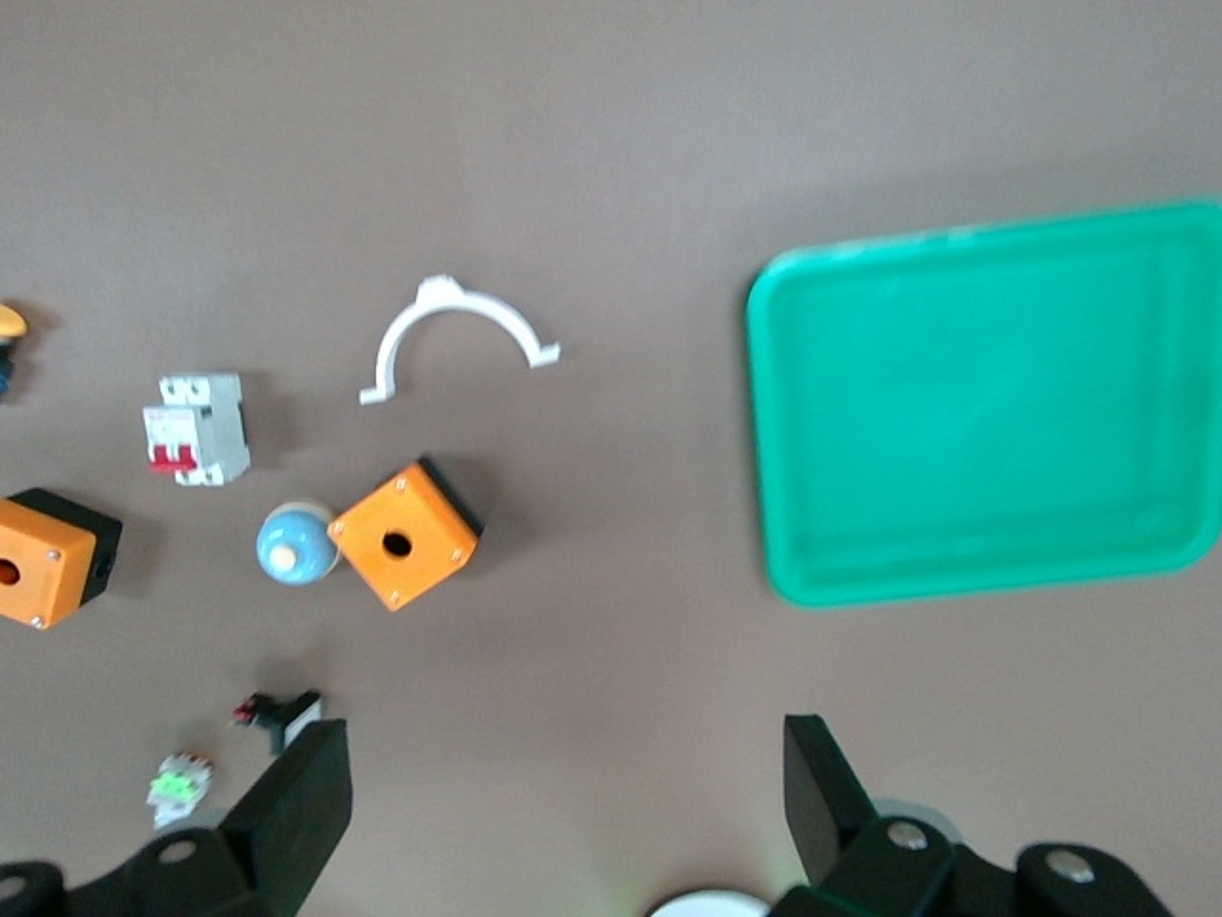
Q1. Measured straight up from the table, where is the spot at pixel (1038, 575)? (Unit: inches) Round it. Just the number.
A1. 1

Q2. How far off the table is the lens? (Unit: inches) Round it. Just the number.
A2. 22

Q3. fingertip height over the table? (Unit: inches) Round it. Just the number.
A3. 16

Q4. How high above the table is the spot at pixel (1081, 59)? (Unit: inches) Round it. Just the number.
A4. 0

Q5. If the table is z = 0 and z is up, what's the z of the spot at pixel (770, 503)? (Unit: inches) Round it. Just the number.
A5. 1

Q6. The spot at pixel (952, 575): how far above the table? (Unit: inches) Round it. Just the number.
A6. 1

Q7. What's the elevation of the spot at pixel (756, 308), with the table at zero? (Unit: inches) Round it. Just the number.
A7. 1

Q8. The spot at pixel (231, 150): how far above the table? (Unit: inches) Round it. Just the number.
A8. 0

